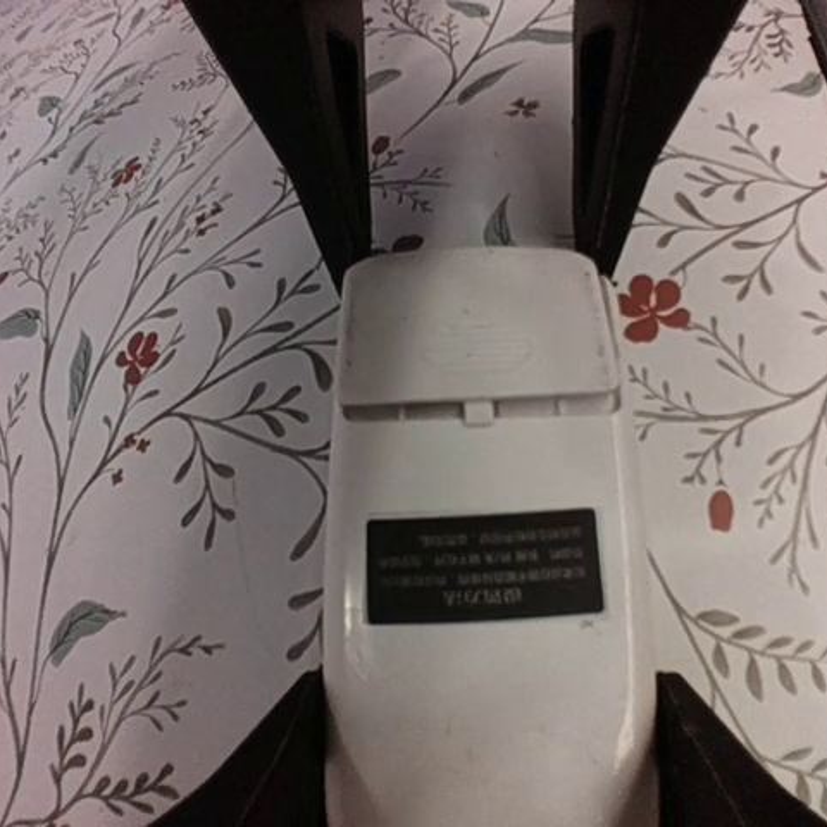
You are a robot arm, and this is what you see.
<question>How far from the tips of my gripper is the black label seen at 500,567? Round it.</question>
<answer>~3 cm.</answer>
